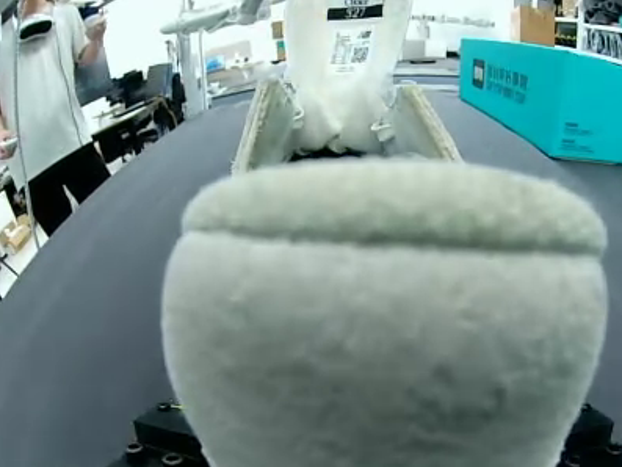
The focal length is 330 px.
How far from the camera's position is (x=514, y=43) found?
1.134 ft

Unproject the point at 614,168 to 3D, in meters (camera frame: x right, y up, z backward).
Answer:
(0.381, 0.101, -0.284)

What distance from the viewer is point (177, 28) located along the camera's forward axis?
1.490 meters

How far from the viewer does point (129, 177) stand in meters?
0.468

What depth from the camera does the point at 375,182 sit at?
0.044 meters

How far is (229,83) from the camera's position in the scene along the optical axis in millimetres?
3657

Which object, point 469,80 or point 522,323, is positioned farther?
point 469,80

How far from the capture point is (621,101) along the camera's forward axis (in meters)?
0.247

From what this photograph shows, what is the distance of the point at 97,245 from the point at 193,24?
174.5 centimetres

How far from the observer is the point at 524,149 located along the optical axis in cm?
33.9

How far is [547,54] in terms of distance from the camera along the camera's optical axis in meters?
0.277

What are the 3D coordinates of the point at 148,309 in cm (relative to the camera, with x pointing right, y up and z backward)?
(-11.1, -4.6, -19.7)

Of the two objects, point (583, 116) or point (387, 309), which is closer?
point (387, 309)

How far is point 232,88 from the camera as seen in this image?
1.307 metres

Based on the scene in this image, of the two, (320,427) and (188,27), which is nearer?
(320,427)

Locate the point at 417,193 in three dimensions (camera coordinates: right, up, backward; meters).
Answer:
(0.014, 0.006, -0.042)

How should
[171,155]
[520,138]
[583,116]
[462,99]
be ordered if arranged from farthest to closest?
[462,99] → [171,155] → [520,138] → [583,116]

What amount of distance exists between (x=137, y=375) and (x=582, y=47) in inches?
171.14

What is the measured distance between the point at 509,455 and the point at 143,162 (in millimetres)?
619

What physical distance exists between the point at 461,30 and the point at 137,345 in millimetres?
4335

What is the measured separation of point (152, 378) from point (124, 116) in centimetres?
192.5

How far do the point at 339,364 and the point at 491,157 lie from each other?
358mm

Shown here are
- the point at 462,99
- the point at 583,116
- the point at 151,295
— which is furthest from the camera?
the point at 462,99
